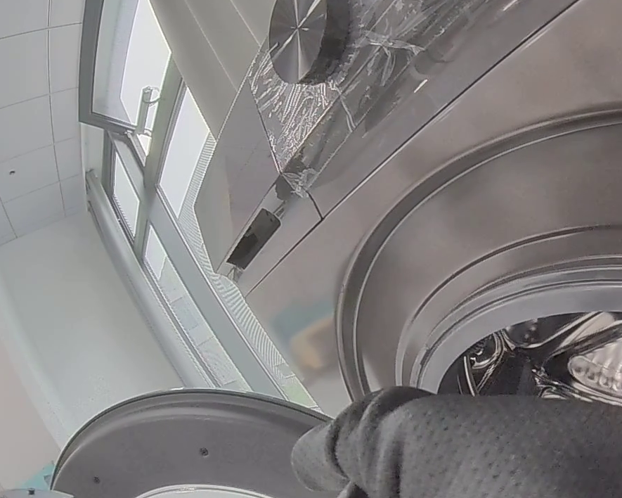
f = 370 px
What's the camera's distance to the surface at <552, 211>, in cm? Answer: About 13.7 cm.
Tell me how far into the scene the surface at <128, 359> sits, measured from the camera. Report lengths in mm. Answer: About 3519 mm.
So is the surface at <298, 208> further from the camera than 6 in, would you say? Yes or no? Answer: Yes.
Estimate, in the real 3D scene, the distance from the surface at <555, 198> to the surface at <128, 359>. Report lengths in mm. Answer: About 4056 mm.
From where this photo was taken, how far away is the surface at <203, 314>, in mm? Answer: About 2785 mm.
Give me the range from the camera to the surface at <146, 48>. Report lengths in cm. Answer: About 204.2 cm.
